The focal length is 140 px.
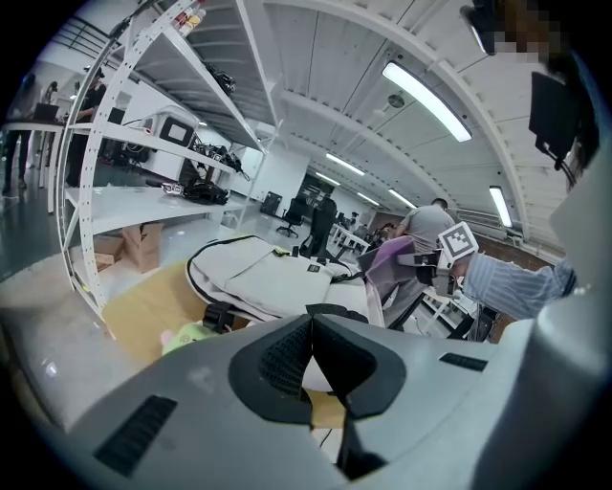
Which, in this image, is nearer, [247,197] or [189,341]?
[189,341]

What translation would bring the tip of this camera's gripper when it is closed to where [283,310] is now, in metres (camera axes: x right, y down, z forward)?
(-0.047, 0.048, 0.100)

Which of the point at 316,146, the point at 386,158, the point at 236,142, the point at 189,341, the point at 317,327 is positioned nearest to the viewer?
the point at 317,327

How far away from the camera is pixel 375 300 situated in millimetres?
333

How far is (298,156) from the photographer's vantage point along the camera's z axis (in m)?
4.93

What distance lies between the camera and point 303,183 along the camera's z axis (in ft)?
16.77

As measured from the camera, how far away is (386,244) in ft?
1.29

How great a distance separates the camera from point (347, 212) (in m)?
5.10

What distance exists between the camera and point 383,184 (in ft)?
14.68

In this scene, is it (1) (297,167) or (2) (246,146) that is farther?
(1) (297,167)

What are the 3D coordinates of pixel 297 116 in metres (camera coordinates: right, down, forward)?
(-0.269, -3.087, 2.798)

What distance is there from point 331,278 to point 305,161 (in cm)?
563.6

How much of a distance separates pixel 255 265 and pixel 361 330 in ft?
0.96

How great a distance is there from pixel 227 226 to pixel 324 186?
3786 mm

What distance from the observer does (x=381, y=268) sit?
0.38 meters

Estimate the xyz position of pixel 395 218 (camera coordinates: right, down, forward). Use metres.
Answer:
(3.051, -0.927, 4.652)

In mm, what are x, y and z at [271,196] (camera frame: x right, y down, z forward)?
(-1448, -1840, 5277)

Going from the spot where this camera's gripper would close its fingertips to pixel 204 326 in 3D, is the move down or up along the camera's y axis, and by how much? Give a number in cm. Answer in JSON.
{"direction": "down", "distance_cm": 6.2}

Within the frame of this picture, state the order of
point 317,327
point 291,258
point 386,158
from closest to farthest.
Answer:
point 317,327 → point 291,258 → point 386,158

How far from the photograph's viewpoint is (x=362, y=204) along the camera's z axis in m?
5.03

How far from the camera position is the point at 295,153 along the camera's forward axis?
4.89 m

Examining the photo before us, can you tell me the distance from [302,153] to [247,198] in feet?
13.05

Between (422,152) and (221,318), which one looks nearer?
(221,318)

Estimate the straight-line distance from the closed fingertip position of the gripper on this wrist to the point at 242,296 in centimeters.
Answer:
16.3

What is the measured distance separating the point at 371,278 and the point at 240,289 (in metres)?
0.35

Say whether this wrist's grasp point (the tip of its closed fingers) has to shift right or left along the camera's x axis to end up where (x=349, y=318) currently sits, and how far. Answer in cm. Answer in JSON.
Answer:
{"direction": "right", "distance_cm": 5.7}

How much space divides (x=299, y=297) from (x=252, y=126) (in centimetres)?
264.0
